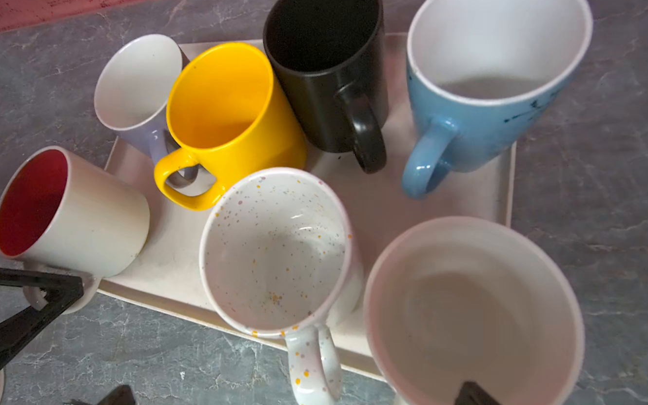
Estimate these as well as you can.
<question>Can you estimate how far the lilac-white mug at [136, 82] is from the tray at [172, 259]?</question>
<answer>6.2 inches</answer>
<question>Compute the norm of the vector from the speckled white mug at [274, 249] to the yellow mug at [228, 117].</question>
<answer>4.3 inches</answer>
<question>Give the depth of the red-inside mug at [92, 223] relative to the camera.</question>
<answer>9.2 inches</answer>
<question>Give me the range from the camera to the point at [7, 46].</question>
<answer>19.3 inches</answer>
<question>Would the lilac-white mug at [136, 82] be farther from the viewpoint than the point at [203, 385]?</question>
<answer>yes</answer>
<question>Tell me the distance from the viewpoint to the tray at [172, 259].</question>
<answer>11.6 inches</answer>
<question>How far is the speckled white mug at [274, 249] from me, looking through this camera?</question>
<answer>10.4 inches</answer>
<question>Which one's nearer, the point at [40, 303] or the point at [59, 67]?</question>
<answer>the point at [40, 303]</answer>
